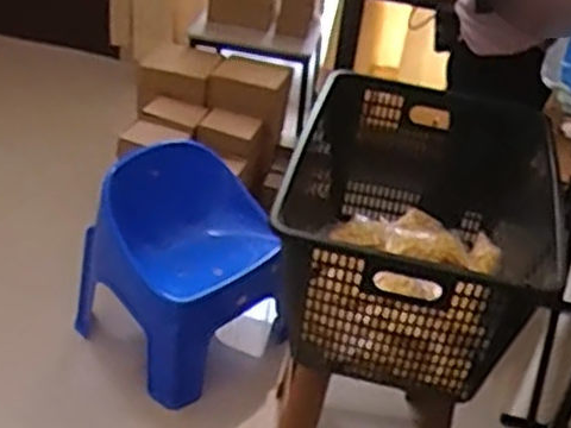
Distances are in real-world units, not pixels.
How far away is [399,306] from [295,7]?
5.093 feet

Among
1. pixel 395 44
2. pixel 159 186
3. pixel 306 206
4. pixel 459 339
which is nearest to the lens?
pixel 459 339

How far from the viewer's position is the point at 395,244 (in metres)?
1.455

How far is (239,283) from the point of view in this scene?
1.798 metres

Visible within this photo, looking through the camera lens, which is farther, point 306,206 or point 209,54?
point 209,54

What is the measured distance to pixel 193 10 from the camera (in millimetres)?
2855

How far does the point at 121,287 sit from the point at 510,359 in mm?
885

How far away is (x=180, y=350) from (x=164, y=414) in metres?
0.519

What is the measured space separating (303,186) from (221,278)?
1.091 feet

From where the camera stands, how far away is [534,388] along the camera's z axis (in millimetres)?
1807

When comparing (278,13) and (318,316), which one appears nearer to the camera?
(318,316)

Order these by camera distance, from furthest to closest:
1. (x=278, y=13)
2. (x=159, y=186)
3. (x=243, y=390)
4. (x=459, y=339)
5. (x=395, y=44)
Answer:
(x=395, y=44) → (x=278, y=13) → (x=243, y=390) → (x=159, y=186) → (x=459, y=339)

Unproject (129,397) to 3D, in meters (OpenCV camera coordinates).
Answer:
(-0.415, 0.488, 2.164)

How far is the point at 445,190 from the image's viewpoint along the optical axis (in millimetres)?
1910

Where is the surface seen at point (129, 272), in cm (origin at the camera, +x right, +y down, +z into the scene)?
(-34.7, 13.1, 182.1)

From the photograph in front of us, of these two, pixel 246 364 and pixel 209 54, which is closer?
pixel 246 364

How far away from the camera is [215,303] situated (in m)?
1.769

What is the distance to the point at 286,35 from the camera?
2.545 m

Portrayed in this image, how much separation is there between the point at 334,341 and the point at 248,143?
1.045 m

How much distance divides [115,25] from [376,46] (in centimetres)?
88.6

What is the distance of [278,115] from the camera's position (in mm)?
2361

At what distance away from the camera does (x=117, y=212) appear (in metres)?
1.796

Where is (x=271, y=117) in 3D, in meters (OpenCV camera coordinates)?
(-0.039, -0.275, 2.331)
